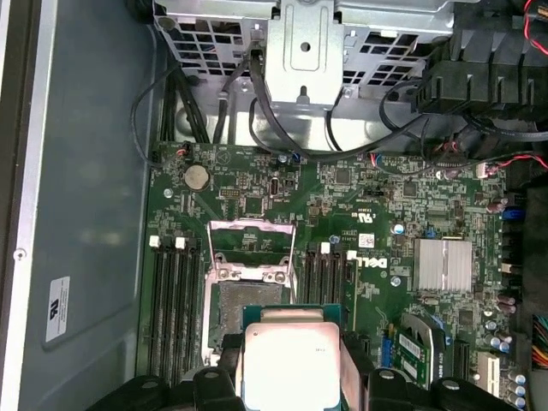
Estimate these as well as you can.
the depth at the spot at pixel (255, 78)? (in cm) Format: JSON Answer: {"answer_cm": 21.8}
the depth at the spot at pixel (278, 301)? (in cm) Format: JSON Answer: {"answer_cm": 27.8}
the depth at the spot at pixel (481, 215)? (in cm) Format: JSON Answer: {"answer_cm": 28.9}
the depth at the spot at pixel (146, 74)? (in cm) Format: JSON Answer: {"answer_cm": 27.2}
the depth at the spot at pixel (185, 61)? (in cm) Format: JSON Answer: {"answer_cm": 27.5}
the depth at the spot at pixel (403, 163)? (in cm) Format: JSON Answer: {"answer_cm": 29.1}
